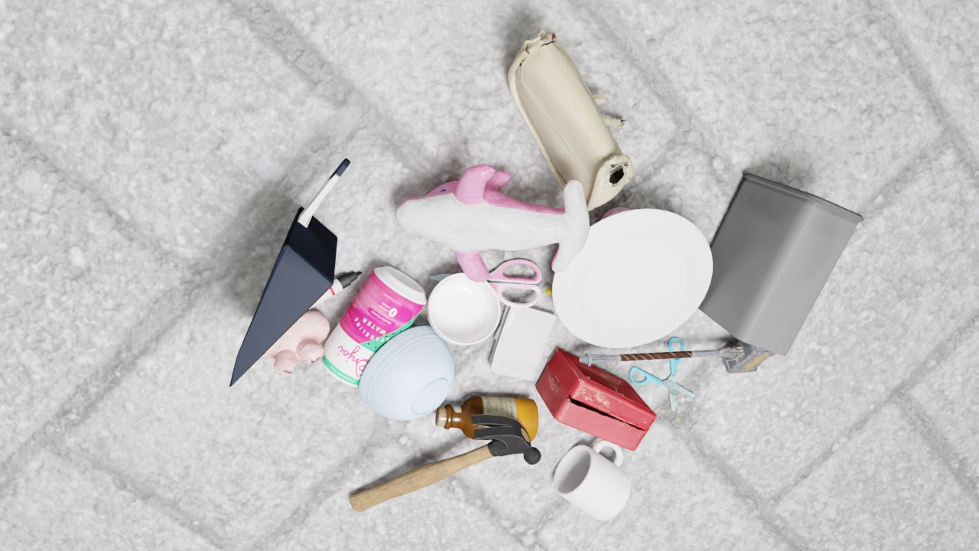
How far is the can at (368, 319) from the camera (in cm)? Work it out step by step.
Endpoints: (408, 275), (338, 379)
Actual size ≈ 18.1 cm
Apparent size = √((408 − 338)² + (379 − 275)²) = 125 px
Focal length ≈ 700 px
Distance from the camera = focal length × actual size / apparent size = 700 × 18.1 / 125 = 101.4 cm
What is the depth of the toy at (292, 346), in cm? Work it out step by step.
Endpoints: (276, 372), (328, 320)
Actual size ≈ 10.3 cm
Apparent size = √((328 − 276)² + (372 − 320)²) = 74 px
Distance from the camera = focal length × actual size / apparent size = 700 × 10.3 / 74 = 97.4 cm
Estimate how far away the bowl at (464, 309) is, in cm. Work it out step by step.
Endpoints: (426, 310), (501, 310)
Actual size ≈ 10.9 cm
Apparent size = 501 − 426 = 75 px
Distance from the camera = focal length × actual size / apparent size = 700 × 10.9 / 75 = 101.7 cm
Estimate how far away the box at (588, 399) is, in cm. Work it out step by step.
Endpoints: (540, 375), (649, 429)
Actual size ≈ 18.9 cm
Apparent size = √((649 − 540)² + (429 − 375)²) = 122 px
Distance from the camera = focal length × actual size / apparent size = 700 × 18.9 / 122 = 108.4 cm
